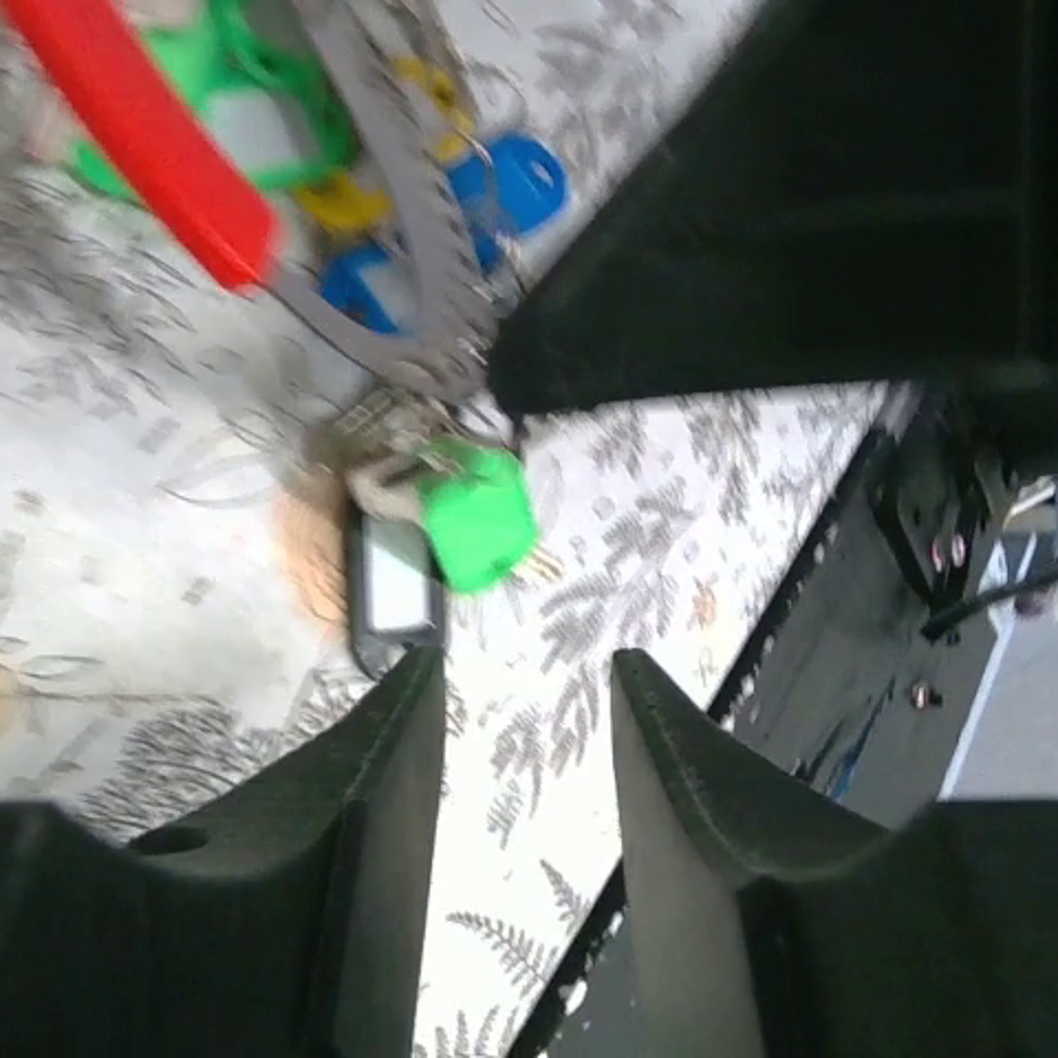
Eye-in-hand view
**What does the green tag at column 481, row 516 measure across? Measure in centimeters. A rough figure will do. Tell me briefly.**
The green tag at column 481, row 516 measures 2 cm across.

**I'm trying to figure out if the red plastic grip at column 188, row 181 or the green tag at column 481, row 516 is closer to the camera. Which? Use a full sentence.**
Of the red plastic grip at column 188, row 181 and the green tag at column 481, row 516, the camera is closer to the red plastic grip.

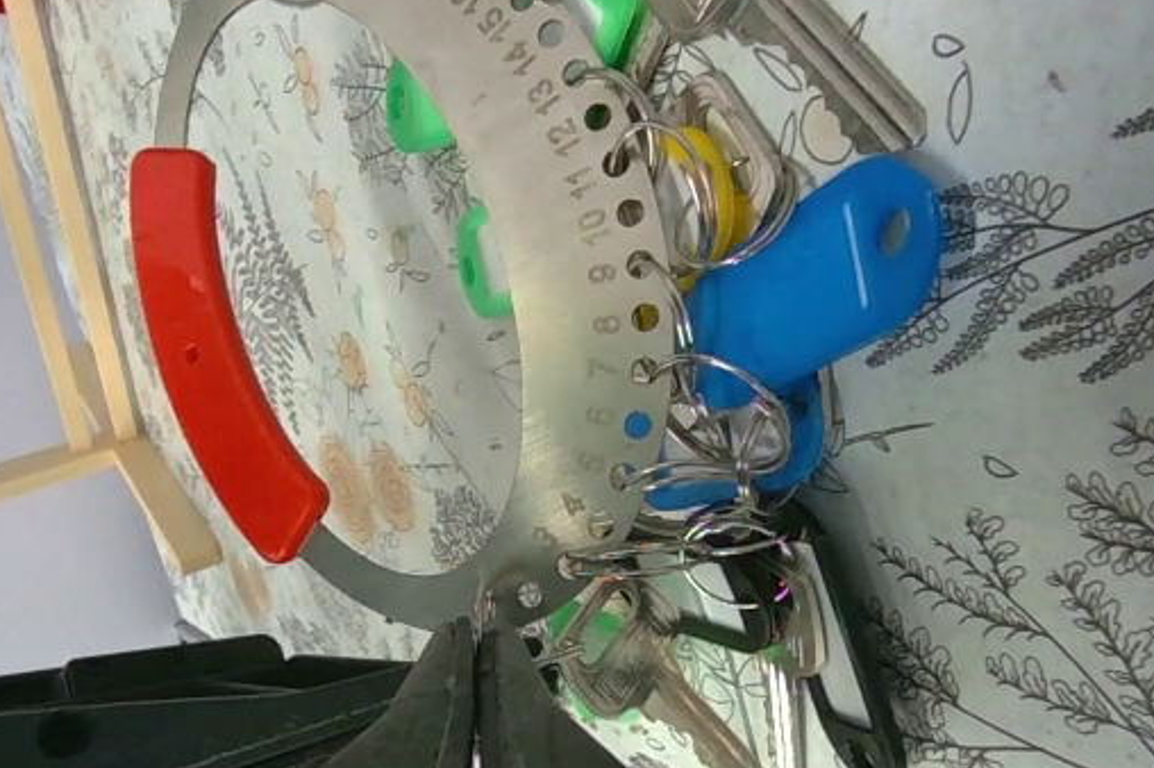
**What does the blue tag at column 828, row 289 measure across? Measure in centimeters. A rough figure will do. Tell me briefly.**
The blue tag at column 828, row 289 measures 2 cm across.

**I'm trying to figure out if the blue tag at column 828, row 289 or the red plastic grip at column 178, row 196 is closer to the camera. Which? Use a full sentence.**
Of the blue tag at column 828, row 289 and the red plastic grip at column 178, row 196, the camera is closer to the blue tag.

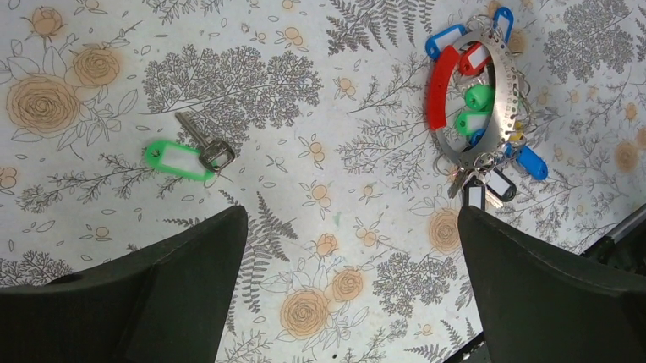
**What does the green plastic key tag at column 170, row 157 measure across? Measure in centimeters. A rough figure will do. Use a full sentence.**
The green plastic key tag at column 170, row 157 measures 2 cm across.

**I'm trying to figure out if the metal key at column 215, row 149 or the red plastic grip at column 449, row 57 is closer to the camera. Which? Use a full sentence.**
Of the metal key at column 215, row 149 and the red plastic grip at column 449, row 57, the camera is closer to the metal key.

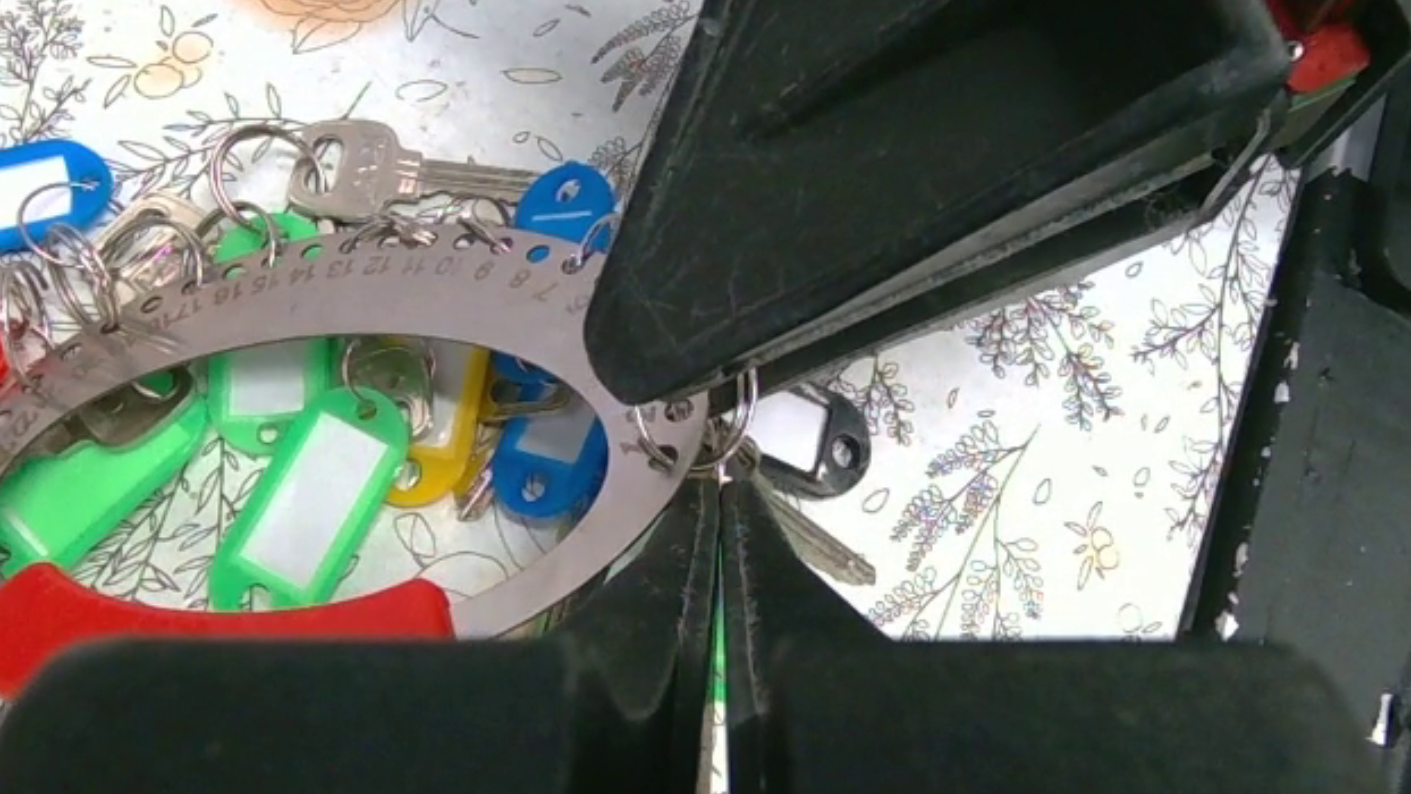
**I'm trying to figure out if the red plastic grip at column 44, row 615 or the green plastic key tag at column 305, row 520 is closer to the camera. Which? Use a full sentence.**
Of the red plastic grip at column 44, row 615 and the green plastic key tag at column 305, row 520, the camera is closer to the red plastic grip.

